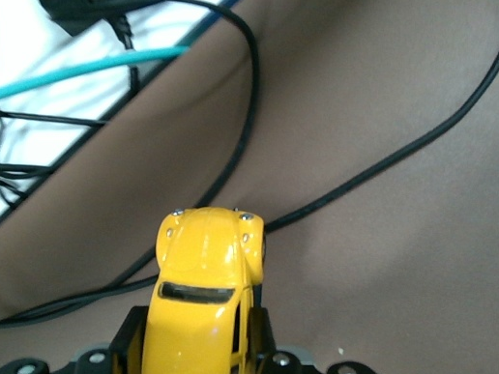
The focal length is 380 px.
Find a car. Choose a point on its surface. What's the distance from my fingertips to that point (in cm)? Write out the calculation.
Where the fingertips would meet: at (201, 329), depth ≈ 16.4 cm
Car: at (198, 370), depth ≈ 13.8 cm
Ahead = object depth − fingertip depth = 13.8 − 16.4 = -2.6 cm
Right of the fingertips ≈ 0.1 cm
Down from the fingertips ≈ 0.6 cm
Straight-line distance = √(ahead² + right² + down²) = √((-2.6)² + 0.1² + 0.6²) = 2.7 cm
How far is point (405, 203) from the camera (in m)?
0.202
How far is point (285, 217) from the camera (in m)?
0.215
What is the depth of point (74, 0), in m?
0.274
